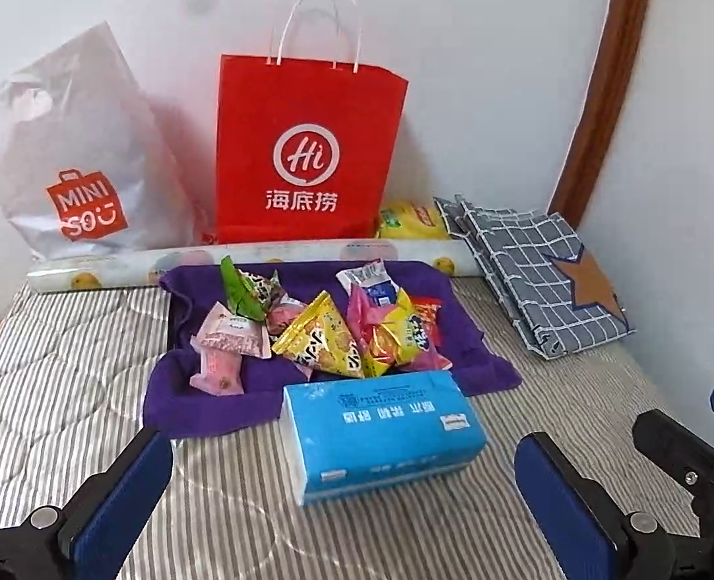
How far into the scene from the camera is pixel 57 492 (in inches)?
9.41

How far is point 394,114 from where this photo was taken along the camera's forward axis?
0.49 meters

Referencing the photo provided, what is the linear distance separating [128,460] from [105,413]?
0.31 meters

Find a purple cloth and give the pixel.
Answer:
[486, 371]

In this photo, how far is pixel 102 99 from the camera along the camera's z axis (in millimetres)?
329

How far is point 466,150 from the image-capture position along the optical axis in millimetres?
689

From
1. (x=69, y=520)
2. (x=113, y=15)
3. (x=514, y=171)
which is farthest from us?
(x=514, y=171)

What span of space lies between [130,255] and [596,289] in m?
0.72

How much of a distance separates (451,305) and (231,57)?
43.8 centimetres

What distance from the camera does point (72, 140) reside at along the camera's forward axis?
33.8 cm

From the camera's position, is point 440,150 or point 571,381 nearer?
point 571,381

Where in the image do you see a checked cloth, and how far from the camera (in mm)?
[539, 278], 602 mm

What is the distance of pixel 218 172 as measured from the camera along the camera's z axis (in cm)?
48.3

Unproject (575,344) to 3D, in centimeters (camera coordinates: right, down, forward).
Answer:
(30.4, 7.2, 50.2)

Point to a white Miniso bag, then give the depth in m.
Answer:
(79, 158), 0.359 m

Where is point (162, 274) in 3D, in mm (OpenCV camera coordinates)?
(-238, -21, 458)

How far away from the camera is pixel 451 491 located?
1.062 ft

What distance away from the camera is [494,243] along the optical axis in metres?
0.57

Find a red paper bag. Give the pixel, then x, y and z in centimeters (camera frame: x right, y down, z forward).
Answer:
[311, 146], at (-5.7, -18.4, 49.4)

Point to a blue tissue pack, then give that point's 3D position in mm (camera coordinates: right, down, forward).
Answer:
[381, 436], at (19, 111, 294)

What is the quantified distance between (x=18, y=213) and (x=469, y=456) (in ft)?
1.93

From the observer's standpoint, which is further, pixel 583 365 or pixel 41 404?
pixel 583 365

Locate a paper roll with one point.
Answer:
(237, 260)
